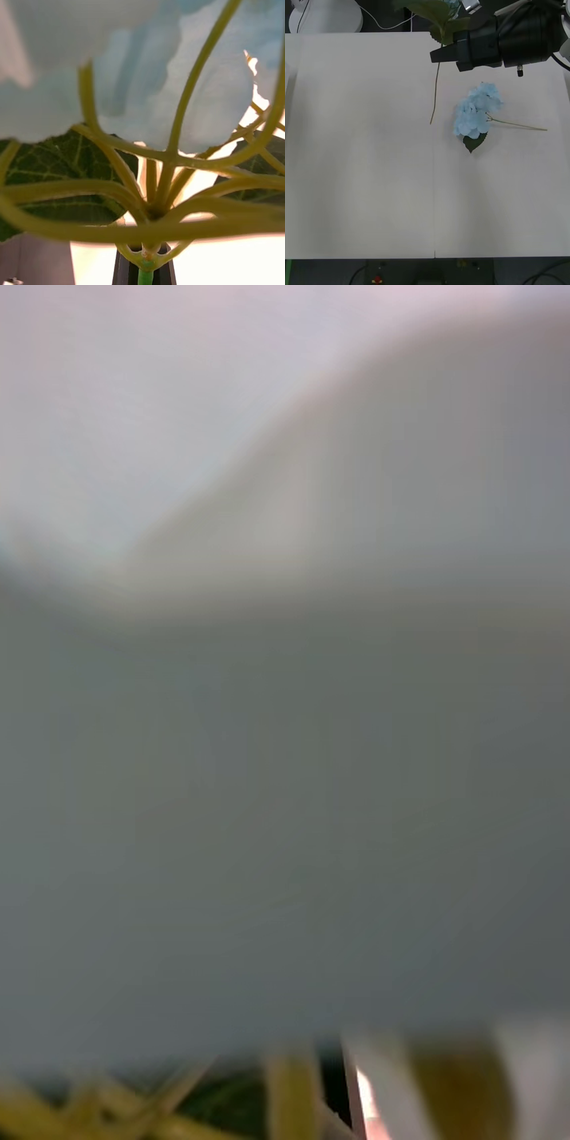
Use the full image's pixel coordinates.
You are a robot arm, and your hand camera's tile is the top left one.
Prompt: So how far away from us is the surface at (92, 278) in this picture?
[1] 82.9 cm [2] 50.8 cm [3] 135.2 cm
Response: 2

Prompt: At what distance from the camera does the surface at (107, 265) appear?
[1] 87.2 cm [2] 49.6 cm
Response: 2

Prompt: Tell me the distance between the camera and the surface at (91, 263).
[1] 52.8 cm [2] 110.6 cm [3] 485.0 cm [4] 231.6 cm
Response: 1

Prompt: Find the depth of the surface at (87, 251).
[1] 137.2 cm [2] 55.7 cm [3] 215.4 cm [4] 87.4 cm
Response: 2

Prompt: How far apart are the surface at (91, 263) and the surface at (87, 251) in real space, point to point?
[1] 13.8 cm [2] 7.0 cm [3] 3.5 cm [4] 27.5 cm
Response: 3

